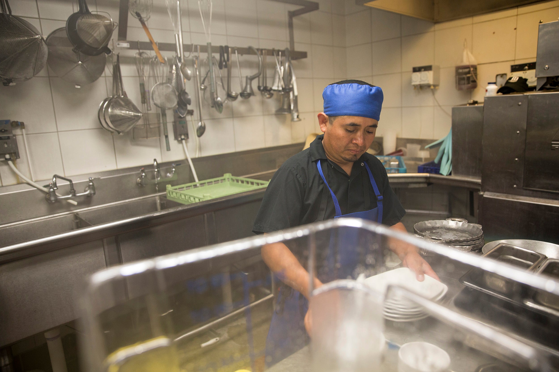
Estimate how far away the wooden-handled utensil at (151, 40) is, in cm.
211.1
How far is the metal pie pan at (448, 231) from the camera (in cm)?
125.0
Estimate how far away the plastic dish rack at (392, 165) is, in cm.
268.0
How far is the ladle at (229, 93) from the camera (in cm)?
260.9
